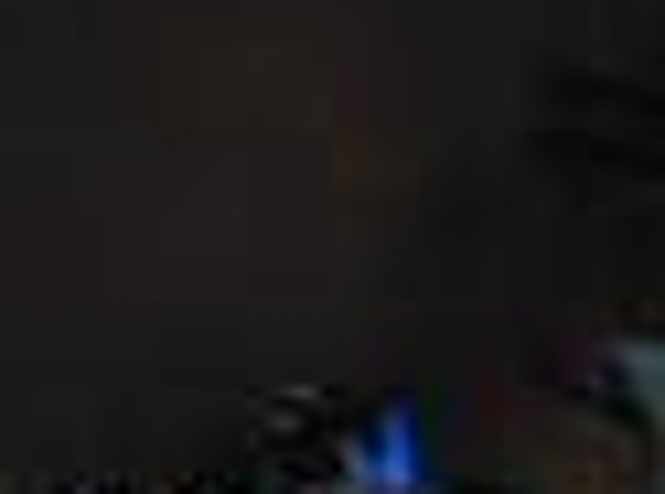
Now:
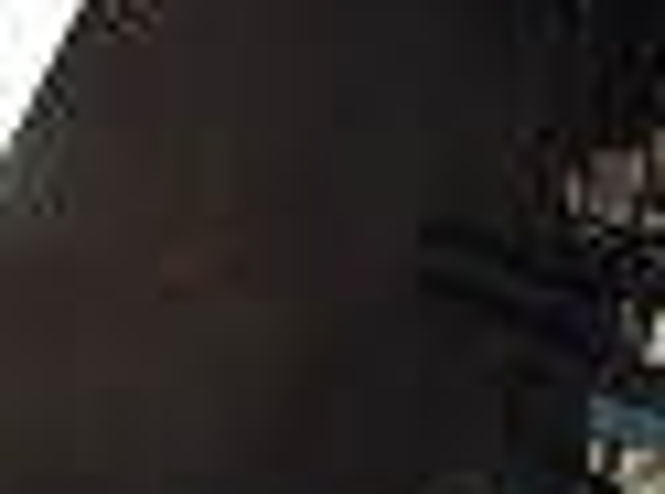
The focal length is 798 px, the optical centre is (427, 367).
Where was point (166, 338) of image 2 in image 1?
[297, 172]
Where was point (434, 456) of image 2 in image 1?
[566, 317]
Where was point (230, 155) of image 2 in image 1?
[345, 10]
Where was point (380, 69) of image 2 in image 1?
out of view
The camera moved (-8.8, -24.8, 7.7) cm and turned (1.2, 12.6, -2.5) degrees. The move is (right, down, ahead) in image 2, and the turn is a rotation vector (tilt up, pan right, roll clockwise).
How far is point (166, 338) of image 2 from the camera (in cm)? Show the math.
Match in image 1: (297, 172)
Lens distortion: too large to triangulate
Estimated depth ≈ 105.8 cm
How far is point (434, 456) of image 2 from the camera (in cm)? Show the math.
Match in image 1: (566, 317)
Lens distortion: small
With the camera's turn undone = (566, 317) rotated by (-1.2, -12.6, 2.5) degrees = (391, 337)
Disparity in y = 337 - 456 = -119 px
Pixels from centre = 337 - 367 = -30 px
Depth = (focal length · move down - pixels from centre · move ahead) / disparity = (798 · (-24.8) - (-30) · 7.7) / (-119) = (-19790.4 - (-231)) / (-119) = -19559.4 / (-119) = 164.4 cm
